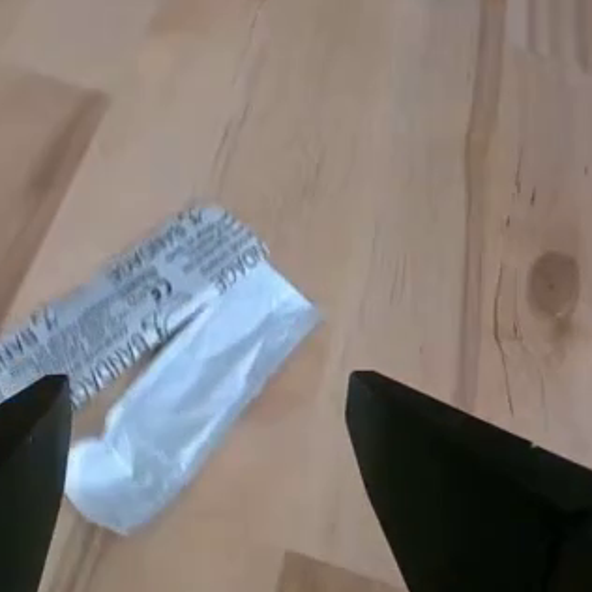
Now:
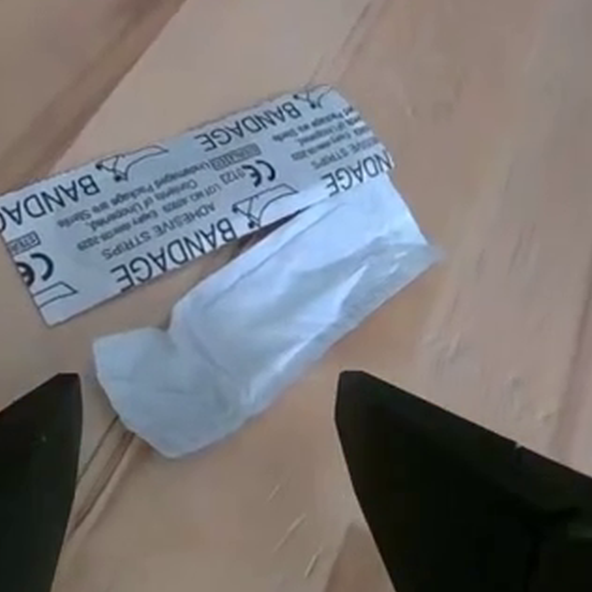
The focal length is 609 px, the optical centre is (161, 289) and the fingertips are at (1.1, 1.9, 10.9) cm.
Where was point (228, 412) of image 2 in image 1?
[165, 487]
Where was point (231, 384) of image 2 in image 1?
[164, 465]
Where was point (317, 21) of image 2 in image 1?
[187, 150]
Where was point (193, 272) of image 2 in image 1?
[121, 384]
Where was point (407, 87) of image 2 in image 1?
[273, 179]
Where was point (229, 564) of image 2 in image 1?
out of view
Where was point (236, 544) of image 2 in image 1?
[193, 591]
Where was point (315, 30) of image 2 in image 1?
[187, 158]
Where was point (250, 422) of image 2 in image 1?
[184, 491]
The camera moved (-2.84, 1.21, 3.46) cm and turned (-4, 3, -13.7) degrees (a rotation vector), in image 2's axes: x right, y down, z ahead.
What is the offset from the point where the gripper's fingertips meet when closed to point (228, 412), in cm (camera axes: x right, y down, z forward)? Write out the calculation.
Same point in image 1: (165, 487)
Lens distortion: small
Without the rotation = (165, 487) rotated by (4, -3, 13.7) degrees = (92, 434)
Shift in x = 92 - 228 = -136 px
Pixels from centre = 92 - 161 = -69 px
Depth = (focal length * move right - pixels from centre * move ahead) / shift = (609 * (-2.84) - (-69) * 3.46) / (-136) = (-1729.56 - (-238.74)) / (-136) = -1490.82 / (-136) = 11.0 cm
Right of the camera = (x - centre x) * depth / focal length = (228 - 161) * 11.0 / 609 = 1.2 cm
Down from the camera = (y - centre y) * depth / focal length = (412 - 289) * 11.0 / 609 = 2.2 cm
Offset = (right, down, depth) - fingertips = (1.2, 2.2, 11.0) - (1.1, 1.9, 10.9) = (0.1, 0.3, 0.1) cm
Between the fingers? yes
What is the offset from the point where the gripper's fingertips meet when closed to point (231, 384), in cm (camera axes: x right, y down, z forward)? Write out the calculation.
Same point in image 1: (164, 465)
Lens distortion: small
Without the rotation = (164, 465) rotated by (4, -3, 13.7) degrees = (96, 413)
Shift in x = 96 - 231 = -135 px
Pixels from centre = 96 - 161 = -65 px
Depth = (focal length * move right - pixels from centre * move ahead) / shift = (609 * (-2.84) - (-65) * 3.46) / (-135) = (-1729.56 - (-224.9)) / (-135) = -1504.66 / (-135) = 11.1 cm
Right of the camera = (x - centre x) * depth / focal length = (231 - 161) * 11.1 / 609 = 1.3 cm
Down from the camera = (y - centre y) * depth / focal length = (384 - 289) * 11.1 / 609 = 1.7 cm
Offset = (right, down, depth) - fingertips = (1.3, 1.7, 11.1) - (1.1, 1.9, 10.9) = (0.2, -0.2, 0.2) cm
Between the fingers? yes
